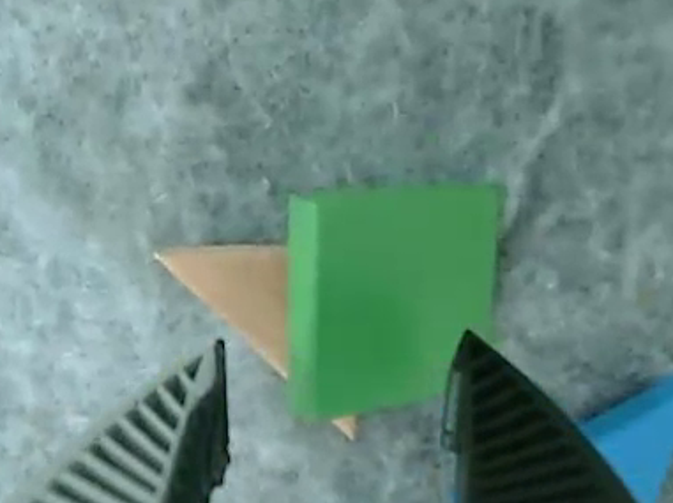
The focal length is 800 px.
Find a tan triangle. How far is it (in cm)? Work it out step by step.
Pixel: (234, 290)
Edge pixels: (219, 316), (283, 248)
Size in pixels = √((283 - 219)² + (316 - 248)²) = 93 px
Physical size ≈ 1.5 cm
Depth = focal length × physical size / size in pixels = 800 × 1.5 / 93 = 12.9 cm
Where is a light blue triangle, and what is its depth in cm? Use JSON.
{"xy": [640, 435], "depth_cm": 13.4}
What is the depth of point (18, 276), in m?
0.131
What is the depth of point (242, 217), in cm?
12.9
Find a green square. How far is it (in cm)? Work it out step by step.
Pixel: (394, 297)
Edge pixels: (394, 186), (394, 406)
Size in pixels = 406 - 186 = 220 px
Physical size ≈ 3.5 cm
Depth = focal length × physical size / size in pixels = 800 × 3.5 / 220 = 12.7 cm
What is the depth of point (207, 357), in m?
0.111
